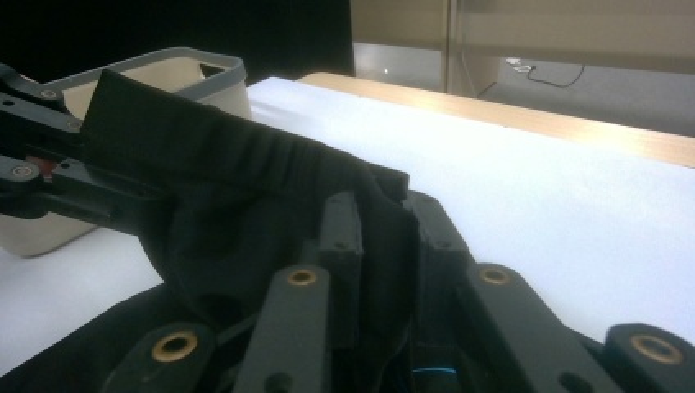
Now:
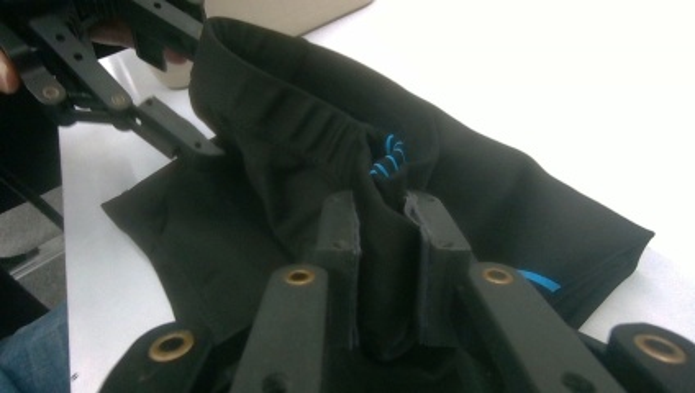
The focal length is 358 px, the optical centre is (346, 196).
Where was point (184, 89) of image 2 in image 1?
[38, 257]
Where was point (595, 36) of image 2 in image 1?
[441, 184]
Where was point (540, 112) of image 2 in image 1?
hidden
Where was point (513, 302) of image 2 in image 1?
on the gripper
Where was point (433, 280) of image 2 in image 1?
on the gripper
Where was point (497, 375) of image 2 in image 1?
on the gripper
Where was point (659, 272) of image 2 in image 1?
out of view
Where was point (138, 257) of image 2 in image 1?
out of view
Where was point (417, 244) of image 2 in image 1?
on the gripper
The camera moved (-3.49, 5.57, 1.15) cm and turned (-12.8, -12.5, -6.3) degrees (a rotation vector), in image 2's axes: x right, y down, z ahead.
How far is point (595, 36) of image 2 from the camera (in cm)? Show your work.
Same point in image 1: (441, 184)
Lens distortion: small
Without the rotation = (441, 184) rotated by (12.8, 12.5, 6.3) degrees = (542, 114)
Shift in y = 114 - 36 = 78 px
Pixels from centre = 114 - 196 = -82 px
Depth = (focal length · move down - pixels from centre · move ahead) / shift = (358 · 5.57 - (-82) · 1.15) / 78 = (1994.06 - (-94.3)) / 78 = 2088.36 / 78 = 26.8 cm
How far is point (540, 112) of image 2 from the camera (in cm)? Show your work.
Same point in image 1: hidden, so can't triangulate
Estimated depth ≈ 21.8 cm
